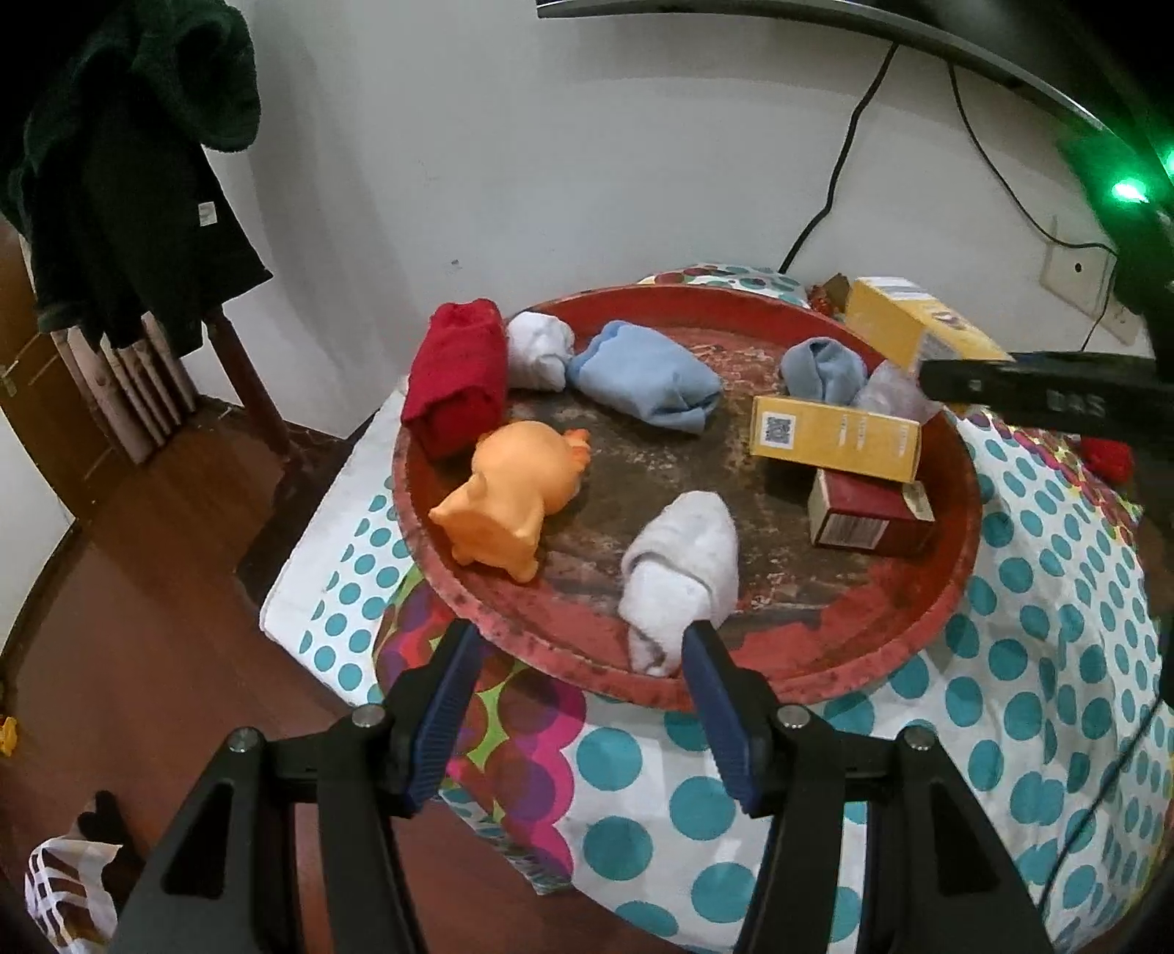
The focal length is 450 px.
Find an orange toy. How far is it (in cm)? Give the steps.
Location: (527, 468)
Edges: (473, 561), (542, 424)
Size in pixels = sqrt((542 - 473)^2 + (561 - 424)^2) = 153 px
Actual size: about 7.2 cm
Distance = focal length * actual size / size in pixels = 450 * 7.2 / 153 = 21.2 cm
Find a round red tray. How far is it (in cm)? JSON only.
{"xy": [821, 621], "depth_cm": 17.5}
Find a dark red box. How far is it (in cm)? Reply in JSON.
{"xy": [853, 511], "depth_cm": 17.9}
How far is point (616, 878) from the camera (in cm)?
11.7
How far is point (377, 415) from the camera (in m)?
0.570
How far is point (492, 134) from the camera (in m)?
0.404
